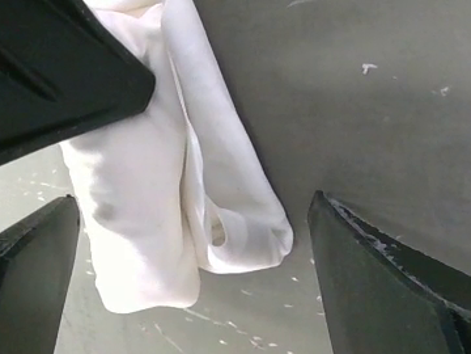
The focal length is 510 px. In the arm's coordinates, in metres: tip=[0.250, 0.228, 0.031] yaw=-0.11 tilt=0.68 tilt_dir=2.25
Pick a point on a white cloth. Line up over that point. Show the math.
White cloth: pixel (177, 199)
Spot straight below the gripper: (211, 193)
Gap right in the image ≈ -0.011 m
Gap up in the image ≈ -0.004 m
Image right, in the arm's axes = (cos(yaw), sin(yaw)) = (cos(-0.11), sin(-0.11)) = (0.994, -0.110)
Image up, in the arm's axes = (-sin(yaw), cos(yaw)) = (0.110, 0.994)
Move = gap right * image right + gap up * image up = -0.011 * (0.994, -0.110) + (-0.004) * (0.110, 0.994) = (-0.011, -0.003) m
Goal = tip + move = (0.250, 0.228) + (-0.011, -0.003) = (0.239, 0.225) m
Length of the move = sqrt((-0.011)^2 + (-0.003)^2) = 0.011 m
Lined up before the move (within 0.02 m)? 0.011 < 0.02, so yes
